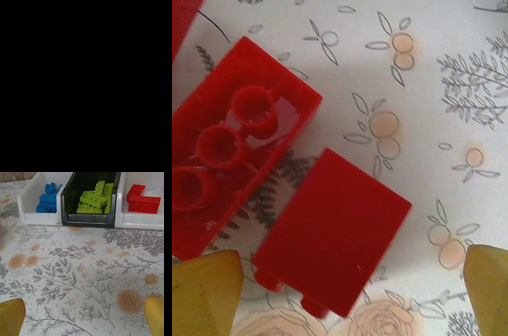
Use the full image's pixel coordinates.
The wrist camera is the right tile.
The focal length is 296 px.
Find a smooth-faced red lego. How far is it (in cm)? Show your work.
Position in the image: (333, 226)
Edge pixels: (283, 210), (376, 266)
Apparent size = sqrt((376 - 283)^2 + (266 - 210)^2) = 109 px
Real size ≈ 3.2 cm
Depth = focal length * real size / apparent size = 296 * 3.2 / 109 = 8.7 cm
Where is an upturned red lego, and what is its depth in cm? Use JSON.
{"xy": [217, 170], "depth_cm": 8.4}
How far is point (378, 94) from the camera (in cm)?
12.3
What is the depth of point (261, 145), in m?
0.094
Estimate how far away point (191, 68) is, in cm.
11.1
